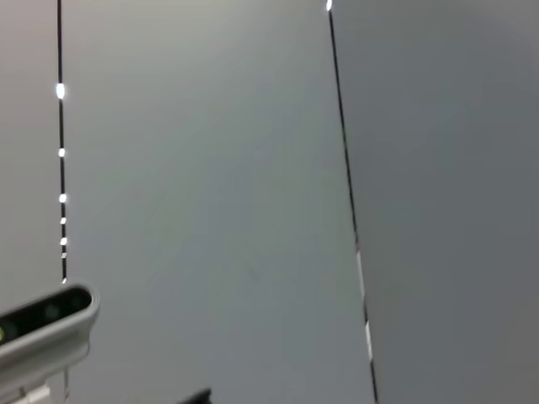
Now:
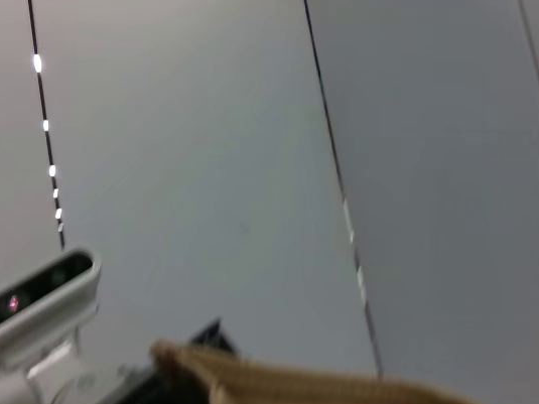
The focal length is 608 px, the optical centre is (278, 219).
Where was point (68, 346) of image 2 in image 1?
[47, 389]
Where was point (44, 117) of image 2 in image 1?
[61, 145]
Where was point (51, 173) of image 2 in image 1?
[61, 200]
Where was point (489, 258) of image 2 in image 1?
[508, 329]
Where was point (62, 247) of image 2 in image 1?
[63, 276]
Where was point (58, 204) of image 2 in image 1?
[65, 231]
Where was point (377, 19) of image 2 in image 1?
[406, 74]
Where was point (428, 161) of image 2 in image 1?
[449, 221]
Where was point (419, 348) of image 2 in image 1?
out of view
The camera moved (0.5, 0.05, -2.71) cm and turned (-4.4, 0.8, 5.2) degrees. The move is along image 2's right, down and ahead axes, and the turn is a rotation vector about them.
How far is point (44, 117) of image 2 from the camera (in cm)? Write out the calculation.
In image 1: (61, 145)
Lens distortion: small
Without the rotation = (61, 145) rotated by (4.4, -0.8, -5.2) degrees = (41, 117)
Parallax in x = 41 - 44 = -3 px, too small to triangulate
Depth by eye ≈ 80.1 cm
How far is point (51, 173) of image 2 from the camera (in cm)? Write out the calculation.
In image 1: (61, 200)
Lens distortion: small
Without the rotation = (61, 200) rotated by (4.4, -0.8, -5.2) degrees = (48, 173)
Parallax in x = 48 - 51 = -3 px, too small to triangulate
Depth by eye ≈ 79.3 cm
